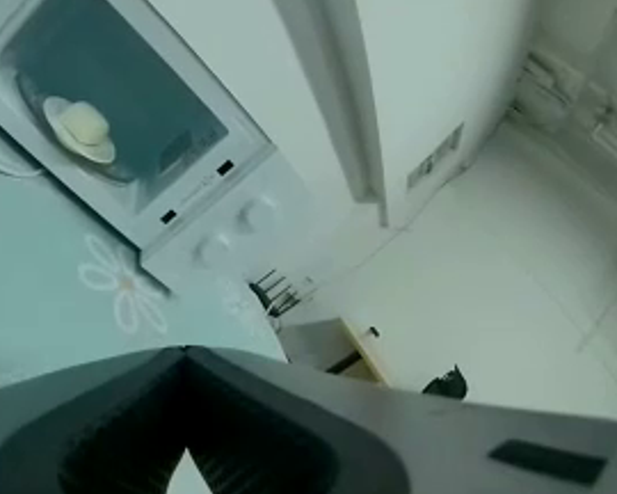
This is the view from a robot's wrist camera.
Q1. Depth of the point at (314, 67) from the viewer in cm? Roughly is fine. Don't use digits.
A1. one hundred nineteen centimetres

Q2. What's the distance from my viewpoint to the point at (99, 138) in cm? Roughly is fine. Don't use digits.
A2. thirty-nine centimetres

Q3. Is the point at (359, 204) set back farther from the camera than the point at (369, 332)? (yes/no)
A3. no

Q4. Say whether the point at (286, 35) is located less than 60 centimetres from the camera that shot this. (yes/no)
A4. no

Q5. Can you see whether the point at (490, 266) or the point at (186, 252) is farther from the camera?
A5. the point at (490, 266)

